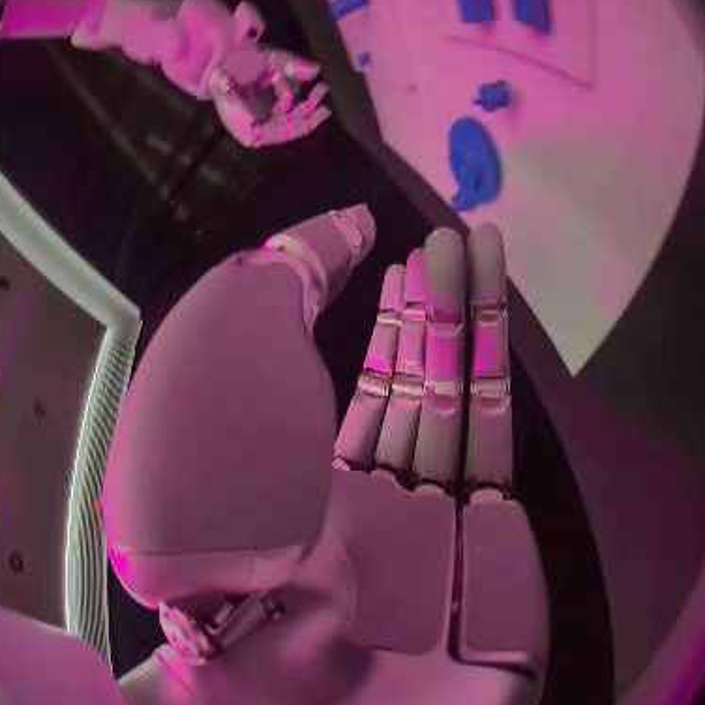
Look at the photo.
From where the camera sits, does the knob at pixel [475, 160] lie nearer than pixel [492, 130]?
Nope
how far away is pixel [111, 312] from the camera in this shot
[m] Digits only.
1.039
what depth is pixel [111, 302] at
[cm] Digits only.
104.0
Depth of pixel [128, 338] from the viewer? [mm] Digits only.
1103
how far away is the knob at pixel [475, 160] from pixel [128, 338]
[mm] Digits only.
1687
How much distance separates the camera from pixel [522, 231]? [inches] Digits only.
6.5
